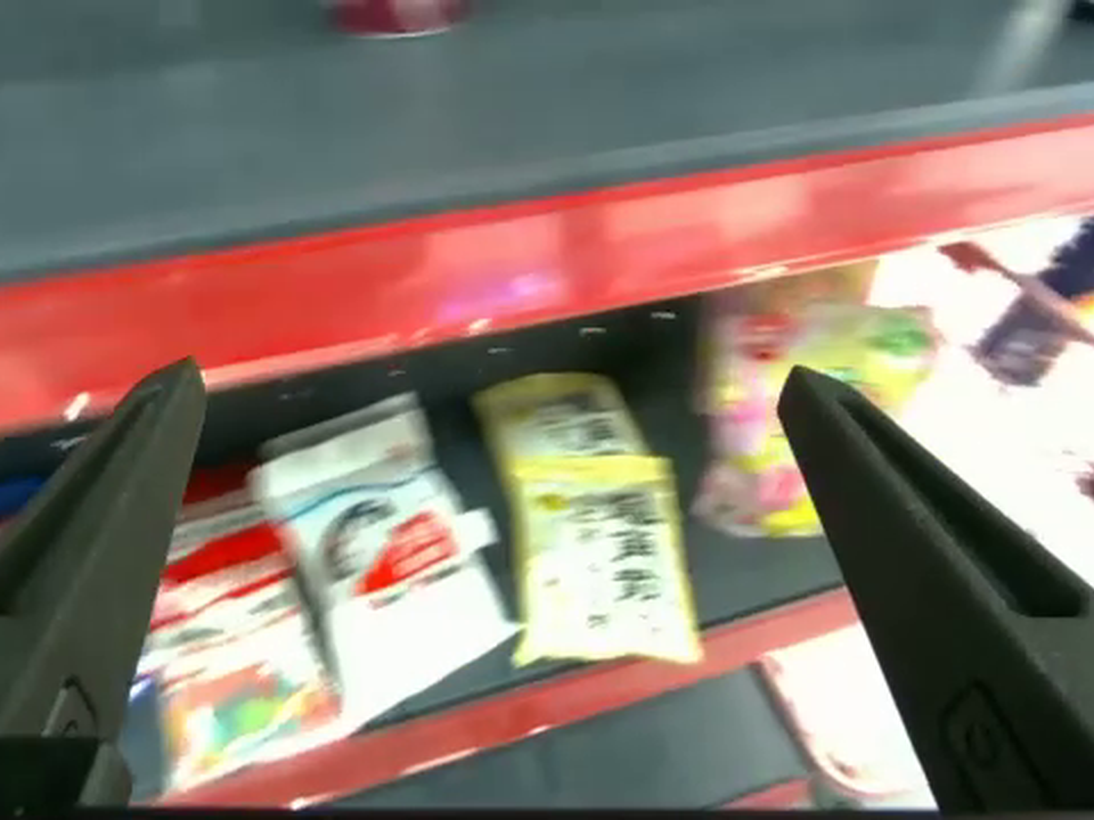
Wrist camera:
Give your best guess for how wide the snack bags is. Just about 13.1 centimetres.
Compare the depth of the snack bags and the shelf; which is closer to the camera? The shelf is in front.
Can you measure the snack bags to the shelf? Around 43.0 centimetres.
